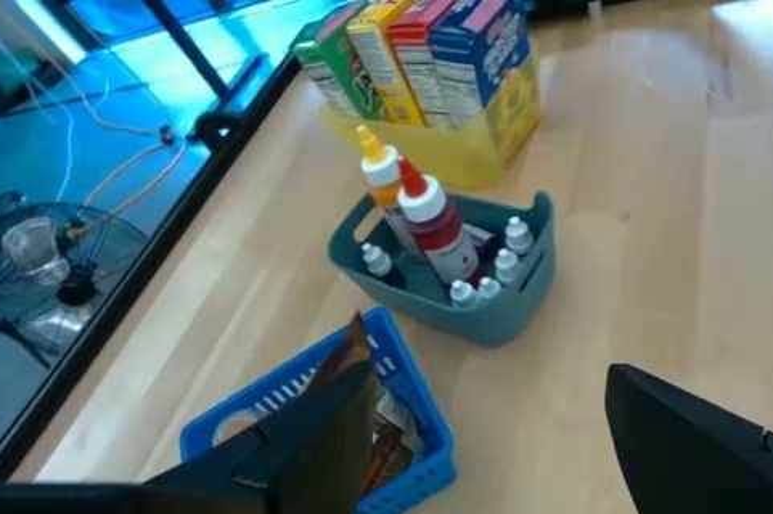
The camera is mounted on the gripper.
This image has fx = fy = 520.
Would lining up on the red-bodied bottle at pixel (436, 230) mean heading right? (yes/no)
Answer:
No.
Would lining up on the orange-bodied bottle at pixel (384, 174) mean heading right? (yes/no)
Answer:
No.
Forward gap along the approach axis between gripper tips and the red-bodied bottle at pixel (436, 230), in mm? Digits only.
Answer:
231
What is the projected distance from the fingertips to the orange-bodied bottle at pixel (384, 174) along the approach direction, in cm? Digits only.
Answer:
26.6
